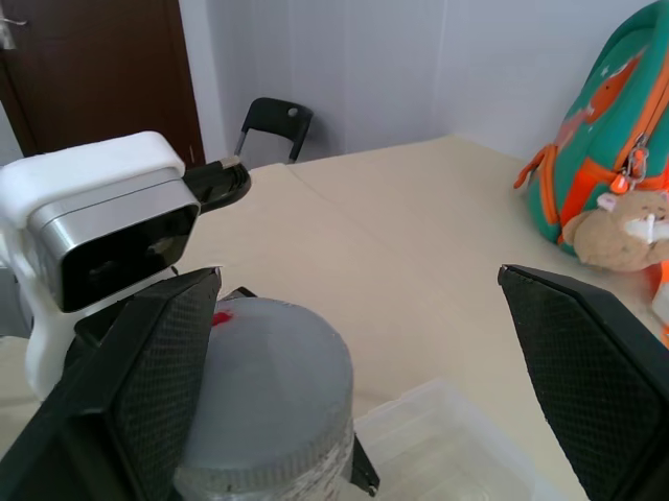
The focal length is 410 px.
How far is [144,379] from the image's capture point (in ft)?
0.203

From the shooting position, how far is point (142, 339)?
6.4 centimetres

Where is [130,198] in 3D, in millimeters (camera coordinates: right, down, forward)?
(-54, -13, 111)

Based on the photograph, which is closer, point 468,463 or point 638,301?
point 468,463

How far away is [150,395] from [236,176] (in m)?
0.108

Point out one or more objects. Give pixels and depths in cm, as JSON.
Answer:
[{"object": "box", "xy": [460, 450], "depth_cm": 26.5}]

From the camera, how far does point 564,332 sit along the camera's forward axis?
74 mm

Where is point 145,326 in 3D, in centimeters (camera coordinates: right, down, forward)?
(-3.0, 1.3, 6.6)

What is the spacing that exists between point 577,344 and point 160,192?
10.7 cm

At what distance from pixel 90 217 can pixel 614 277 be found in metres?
0.495

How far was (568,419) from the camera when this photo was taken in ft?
0.242

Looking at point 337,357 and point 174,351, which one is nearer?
point 174,351

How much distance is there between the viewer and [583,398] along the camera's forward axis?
0.069 m

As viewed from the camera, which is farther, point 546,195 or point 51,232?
point 546,195

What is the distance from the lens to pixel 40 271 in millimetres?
115

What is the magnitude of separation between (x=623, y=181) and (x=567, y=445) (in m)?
0.420

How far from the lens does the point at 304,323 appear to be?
0.115 metres

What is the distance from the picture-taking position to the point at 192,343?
80 mm
